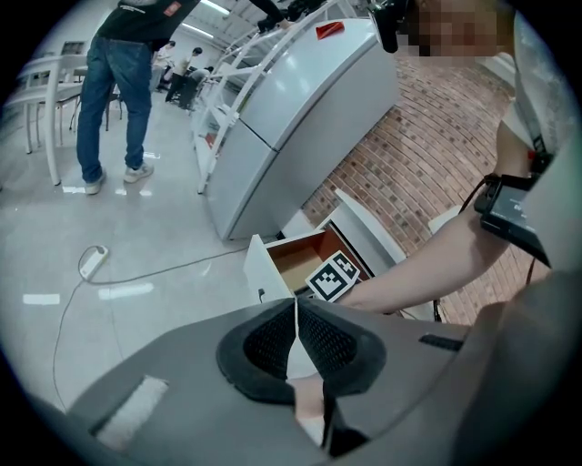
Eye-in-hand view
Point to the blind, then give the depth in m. This photo doesn't show any blind.
Looking at this photo, what's the depth of the spot at pixel (220,177) (m)? The depth is 0.817 m.
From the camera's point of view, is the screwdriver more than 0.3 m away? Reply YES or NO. I'd need a view that shows the screwdriver, and this one doesn't.
Does this frame include the drawer? Reply YES or NO. YES
Depth reading at the spot at pixel (278,152) (m)? The depth is 0.569 m.
